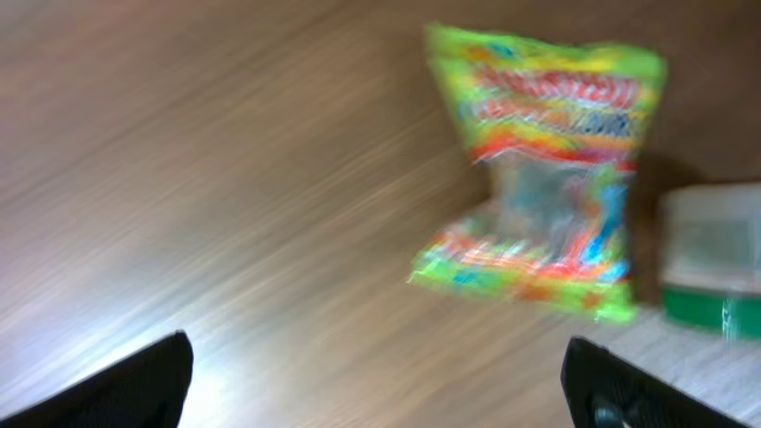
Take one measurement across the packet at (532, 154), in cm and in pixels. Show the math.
Real size ≈ 17.6 cm
Opposite edges: (513, 298), (547, 43)
Size in pixels = √((547 − 513)² + (298 − 43)²) = 257 px
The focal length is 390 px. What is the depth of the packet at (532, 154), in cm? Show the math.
Depth = focal length × real size ÷ size in pixels = 390 × 17.6 ÷ 257 = 26.7 cm
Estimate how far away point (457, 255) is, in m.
0.247
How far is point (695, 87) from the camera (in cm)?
27.2
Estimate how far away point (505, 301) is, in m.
0.270
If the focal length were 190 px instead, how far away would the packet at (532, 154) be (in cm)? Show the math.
Depth = focal length × real size ÷ size in pixels = 190 × 17.6 ÷ 257 = 13.0 cm
